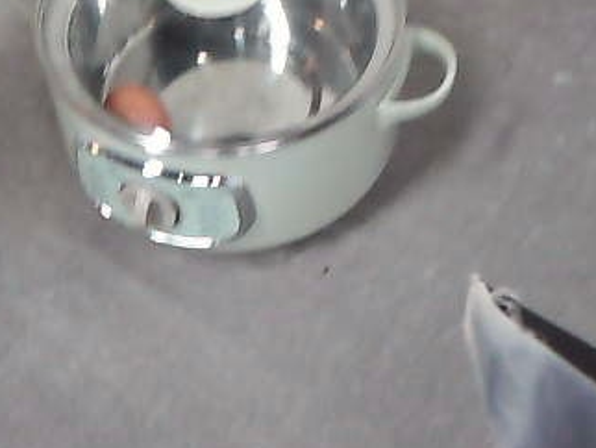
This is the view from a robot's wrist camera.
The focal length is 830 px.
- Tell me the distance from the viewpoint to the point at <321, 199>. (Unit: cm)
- The point at <321, 199> sits about 53.3 centimeters away.
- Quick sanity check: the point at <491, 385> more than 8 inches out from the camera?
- no
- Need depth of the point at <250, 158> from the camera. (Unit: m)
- Close to 0.472 meters.
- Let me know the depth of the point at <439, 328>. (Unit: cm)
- Approximately 56.3 centimeters.
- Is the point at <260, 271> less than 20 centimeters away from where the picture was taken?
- no
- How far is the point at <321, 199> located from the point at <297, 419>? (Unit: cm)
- Somewhere around 13.7 centimeters.
